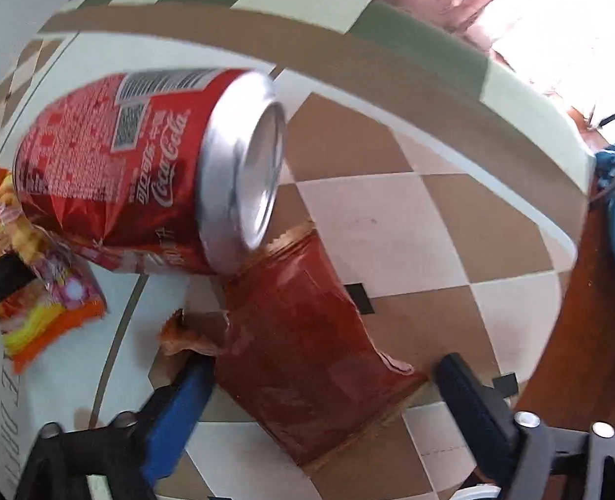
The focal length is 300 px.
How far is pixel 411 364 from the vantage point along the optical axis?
105mm

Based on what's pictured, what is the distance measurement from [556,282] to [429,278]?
6.8 centimetres

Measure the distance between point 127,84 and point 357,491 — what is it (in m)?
0.174

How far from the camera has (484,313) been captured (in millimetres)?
106

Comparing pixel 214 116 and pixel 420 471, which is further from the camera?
pixel 420 471

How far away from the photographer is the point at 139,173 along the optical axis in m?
0.065

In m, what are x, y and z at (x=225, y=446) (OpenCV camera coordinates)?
(-0.036, 0.081, 0.105)

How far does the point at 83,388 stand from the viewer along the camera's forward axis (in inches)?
4.43

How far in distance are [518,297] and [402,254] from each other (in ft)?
0.186

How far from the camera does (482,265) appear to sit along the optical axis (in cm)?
10.8

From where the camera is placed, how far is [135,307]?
11.6cm

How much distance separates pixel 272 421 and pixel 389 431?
4.7 cm

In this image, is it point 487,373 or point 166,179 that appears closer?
point 166,179

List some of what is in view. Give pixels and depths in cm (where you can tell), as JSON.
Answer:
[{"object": "orange wrapper", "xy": [42, 302]}, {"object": "dark red wrapper", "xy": [307, 347], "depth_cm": 9.5}, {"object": "can", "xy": [130, 165], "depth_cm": 6.6}, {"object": "wooden floor", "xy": [612, 381]}]

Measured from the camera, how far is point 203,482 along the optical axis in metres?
0.103

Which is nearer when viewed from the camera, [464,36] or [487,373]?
[487,373]

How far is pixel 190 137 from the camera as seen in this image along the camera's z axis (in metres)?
0.062

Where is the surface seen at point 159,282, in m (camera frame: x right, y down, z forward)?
(-0.062, 0.012, 0.116)
